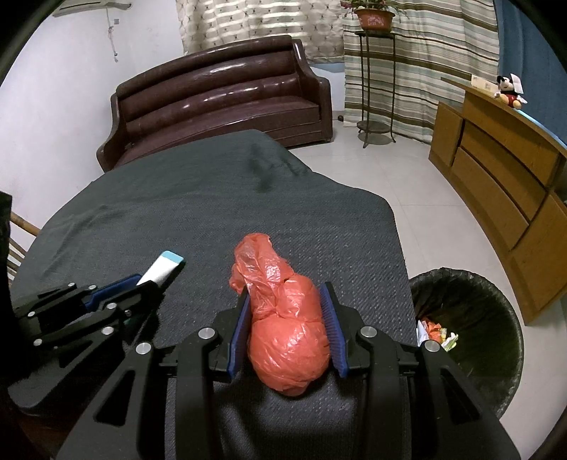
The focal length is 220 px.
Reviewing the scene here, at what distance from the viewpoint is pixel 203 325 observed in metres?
0.130

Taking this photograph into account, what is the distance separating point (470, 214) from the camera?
889mm

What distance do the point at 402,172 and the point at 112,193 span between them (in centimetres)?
143.7

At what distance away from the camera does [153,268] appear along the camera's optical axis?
155 millimetres

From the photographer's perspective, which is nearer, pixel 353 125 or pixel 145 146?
pixel 145 146

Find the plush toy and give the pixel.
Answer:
(509,93)

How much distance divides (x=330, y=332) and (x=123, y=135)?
82.93 inches

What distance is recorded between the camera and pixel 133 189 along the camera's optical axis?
0.306m

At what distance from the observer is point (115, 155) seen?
47.84 inches

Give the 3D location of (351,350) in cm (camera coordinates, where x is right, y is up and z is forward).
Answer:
(2.3, -4.0, 6.8)

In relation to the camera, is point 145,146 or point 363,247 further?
point 145,146

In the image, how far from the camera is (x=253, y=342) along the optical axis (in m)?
0.092

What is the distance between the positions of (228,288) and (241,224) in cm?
6.4

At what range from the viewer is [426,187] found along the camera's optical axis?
42.61 inches

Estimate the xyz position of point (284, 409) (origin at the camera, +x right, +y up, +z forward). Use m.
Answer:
(-0.001, -0.091, 0.090)

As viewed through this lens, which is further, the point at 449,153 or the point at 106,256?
the point at 449,153

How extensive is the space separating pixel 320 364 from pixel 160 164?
0.426 meters

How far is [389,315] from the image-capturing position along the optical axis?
0.118 meters
